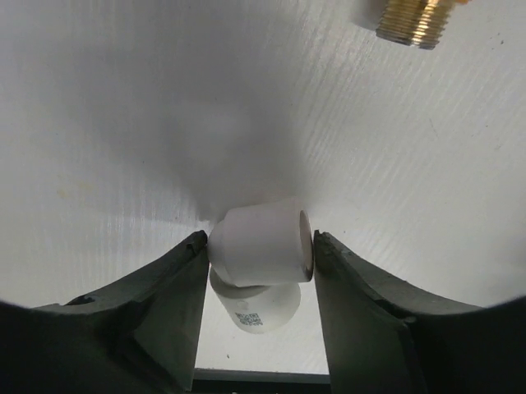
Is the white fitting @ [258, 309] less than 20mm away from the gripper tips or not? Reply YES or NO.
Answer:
NO
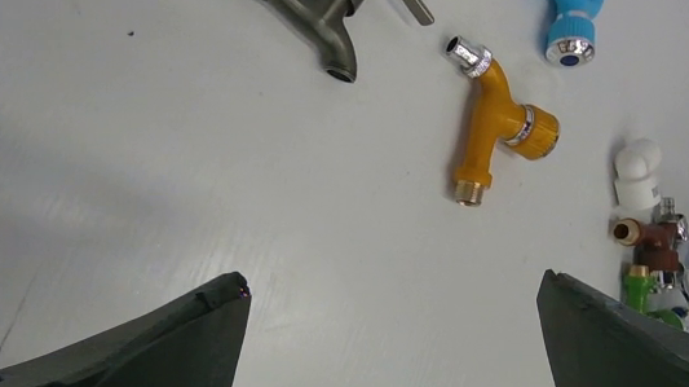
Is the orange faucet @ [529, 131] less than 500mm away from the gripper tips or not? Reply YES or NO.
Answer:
YES
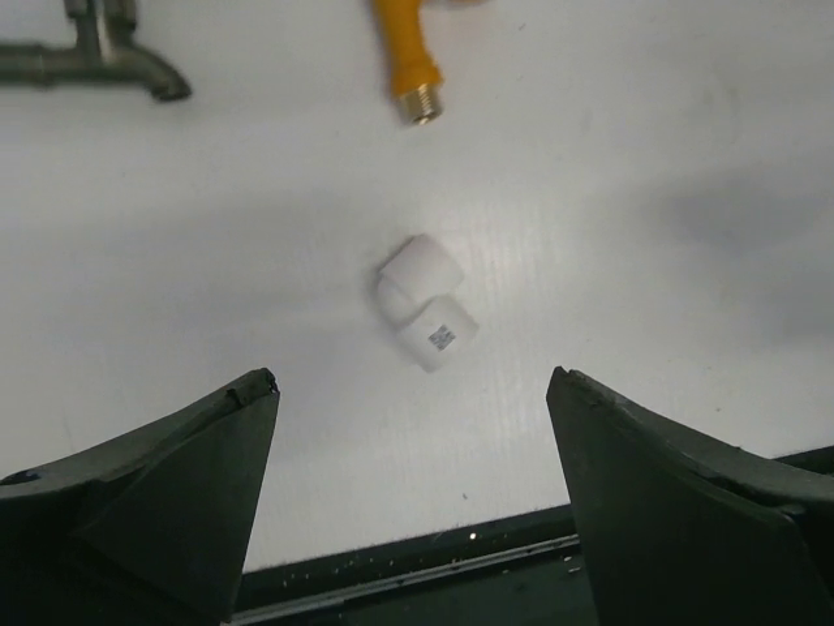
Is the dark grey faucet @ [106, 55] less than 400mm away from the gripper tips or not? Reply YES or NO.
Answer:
YES
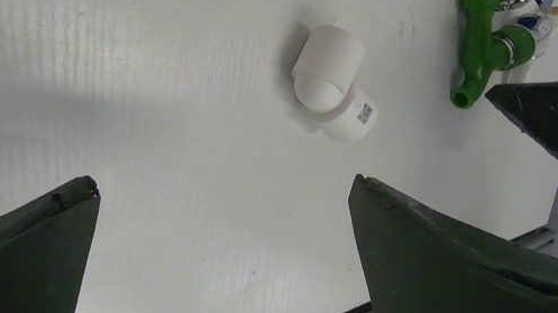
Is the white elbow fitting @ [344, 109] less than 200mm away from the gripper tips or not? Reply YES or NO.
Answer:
YES
